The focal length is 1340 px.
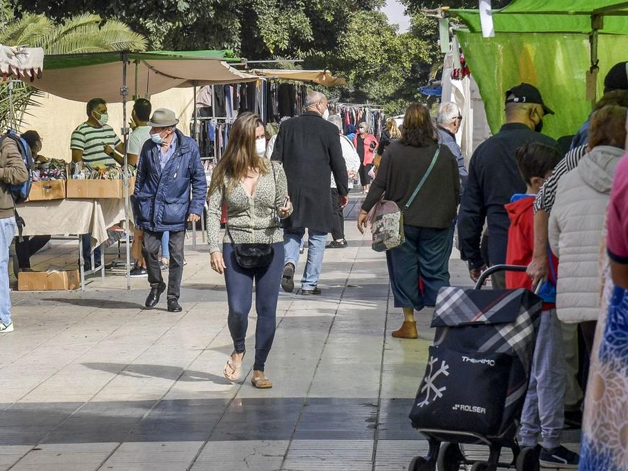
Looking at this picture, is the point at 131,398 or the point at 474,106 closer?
the point at 131,398

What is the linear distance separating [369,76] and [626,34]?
44006 mm

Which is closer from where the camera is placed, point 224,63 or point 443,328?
point 443,328

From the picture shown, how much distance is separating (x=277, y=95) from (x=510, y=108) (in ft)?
90.6

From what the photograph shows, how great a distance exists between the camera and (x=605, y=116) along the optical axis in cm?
556

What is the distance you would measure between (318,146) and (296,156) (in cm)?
23

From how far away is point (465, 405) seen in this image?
5.93m

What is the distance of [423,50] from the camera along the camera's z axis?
5395cm

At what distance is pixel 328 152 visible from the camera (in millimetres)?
12754

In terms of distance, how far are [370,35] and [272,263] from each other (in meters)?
43.2

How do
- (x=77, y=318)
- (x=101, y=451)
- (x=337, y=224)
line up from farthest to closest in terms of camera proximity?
(x=337, y=224) > (x=77, y=318) > (x=101, y=451)

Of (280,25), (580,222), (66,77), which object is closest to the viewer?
(580,222)

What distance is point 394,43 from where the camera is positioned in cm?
5413

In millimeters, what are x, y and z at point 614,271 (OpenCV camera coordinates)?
(789, 92, 3566)

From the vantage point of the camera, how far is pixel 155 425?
776cm

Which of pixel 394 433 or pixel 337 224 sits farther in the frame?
pixel 337 224

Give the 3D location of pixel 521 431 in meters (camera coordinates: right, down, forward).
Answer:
(0.98, 0.93, 6.47)

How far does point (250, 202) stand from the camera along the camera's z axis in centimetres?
834

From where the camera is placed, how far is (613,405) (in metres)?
4.09

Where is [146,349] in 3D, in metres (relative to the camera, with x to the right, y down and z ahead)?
(-1.31, 0.88, 10.42)

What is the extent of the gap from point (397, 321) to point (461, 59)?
4926 millimetres

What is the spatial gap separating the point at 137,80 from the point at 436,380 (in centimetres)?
1124

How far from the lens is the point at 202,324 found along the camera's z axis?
11.7 metres
